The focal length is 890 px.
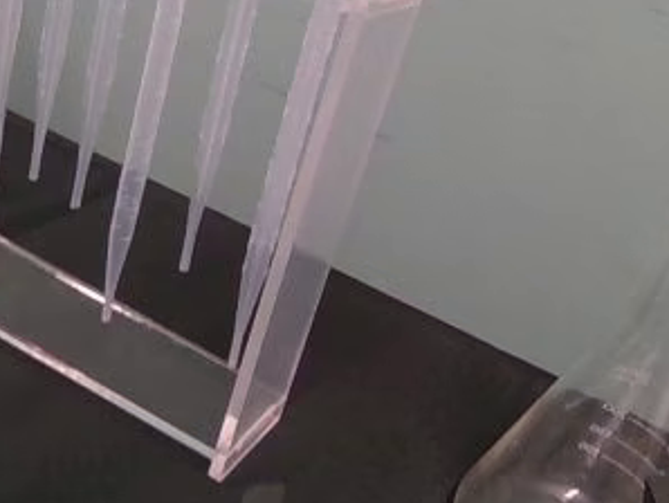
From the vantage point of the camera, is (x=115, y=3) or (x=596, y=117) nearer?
(x=115, y=3)

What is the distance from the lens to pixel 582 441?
0.279 metres

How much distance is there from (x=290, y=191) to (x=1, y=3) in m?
0.128

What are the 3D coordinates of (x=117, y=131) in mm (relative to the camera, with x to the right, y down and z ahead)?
(-183, -103, 767)

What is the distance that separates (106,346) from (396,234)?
41.8 centimetres

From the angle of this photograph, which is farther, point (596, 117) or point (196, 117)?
point (196, 117)

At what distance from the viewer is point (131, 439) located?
327 mm

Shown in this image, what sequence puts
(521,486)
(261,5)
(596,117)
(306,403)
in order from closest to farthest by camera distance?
(521,486) → (306,403) → (596,117) → (261,5)

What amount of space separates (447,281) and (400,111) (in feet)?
0.489

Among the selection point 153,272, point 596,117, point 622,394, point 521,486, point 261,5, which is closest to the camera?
point 622,394

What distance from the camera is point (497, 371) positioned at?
42.2 centimetres

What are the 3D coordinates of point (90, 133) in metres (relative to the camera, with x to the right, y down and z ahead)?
(-0.084, -0.041, 0.312)

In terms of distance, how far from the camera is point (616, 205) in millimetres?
657

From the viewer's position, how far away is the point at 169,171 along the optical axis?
783mm

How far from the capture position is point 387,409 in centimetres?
37.9

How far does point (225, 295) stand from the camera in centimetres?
42.0

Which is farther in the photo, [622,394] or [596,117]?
[596,117]

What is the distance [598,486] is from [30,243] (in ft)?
0.898

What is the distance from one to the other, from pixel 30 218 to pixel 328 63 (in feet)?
0.735

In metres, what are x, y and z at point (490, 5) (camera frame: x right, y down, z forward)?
(0.117, -0.184, 0.645)

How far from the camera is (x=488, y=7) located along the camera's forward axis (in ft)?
2.123

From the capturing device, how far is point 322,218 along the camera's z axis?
291mm

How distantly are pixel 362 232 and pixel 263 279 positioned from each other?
45.8cm
